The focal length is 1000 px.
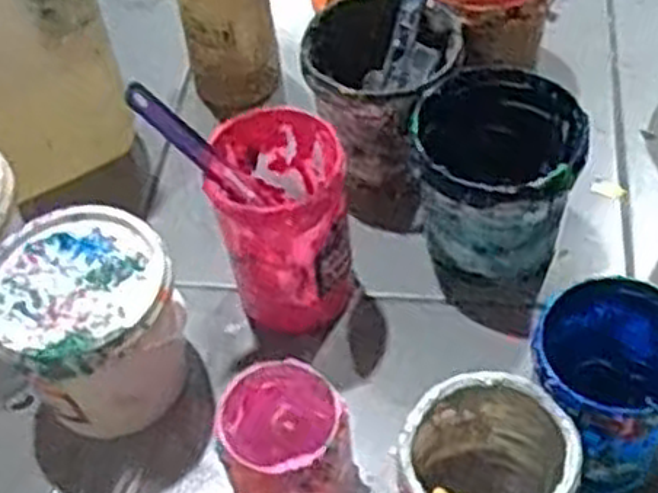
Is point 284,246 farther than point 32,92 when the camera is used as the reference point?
No

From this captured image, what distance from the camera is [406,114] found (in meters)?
0.746

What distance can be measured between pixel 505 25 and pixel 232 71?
23.7cm

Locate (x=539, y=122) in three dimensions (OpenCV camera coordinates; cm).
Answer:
(15.6, -9.2, 73.9)

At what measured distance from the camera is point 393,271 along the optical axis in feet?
3.281

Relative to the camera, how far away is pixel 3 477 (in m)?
0.712

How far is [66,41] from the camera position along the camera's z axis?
2.535 ft

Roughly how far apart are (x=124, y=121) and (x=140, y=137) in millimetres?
25

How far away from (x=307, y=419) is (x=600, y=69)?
1.501 ft

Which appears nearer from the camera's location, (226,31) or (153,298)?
(153,298)

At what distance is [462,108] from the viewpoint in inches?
29.14

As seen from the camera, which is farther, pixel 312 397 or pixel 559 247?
pixel 559 247

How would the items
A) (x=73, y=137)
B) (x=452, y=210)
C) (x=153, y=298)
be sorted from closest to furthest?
(x=153, y=298)
(x=452, y=210)
(x=73, y=137)

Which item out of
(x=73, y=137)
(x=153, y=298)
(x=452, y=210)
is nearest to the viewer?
(x=153, y=298)

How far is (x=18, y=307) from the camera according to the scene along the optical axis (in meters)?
0.660

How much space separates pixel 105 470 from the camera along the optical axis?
0.714 meters

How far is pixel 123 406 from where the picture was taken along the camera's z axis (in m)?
0.735

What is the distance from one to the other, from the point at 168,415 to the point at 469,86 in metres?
0.328

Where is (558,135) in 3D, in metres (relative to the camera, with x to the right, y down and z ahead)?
(0.169, -0.082, 0.736)

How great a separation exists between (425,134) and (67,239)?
0.871 ft

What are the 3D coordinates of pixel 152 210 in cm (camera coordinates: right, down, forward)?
(-15.1, -3.1, 86.2)

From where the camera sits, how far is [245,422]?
26.16 inches

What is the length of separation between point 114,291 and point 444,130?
265 mm
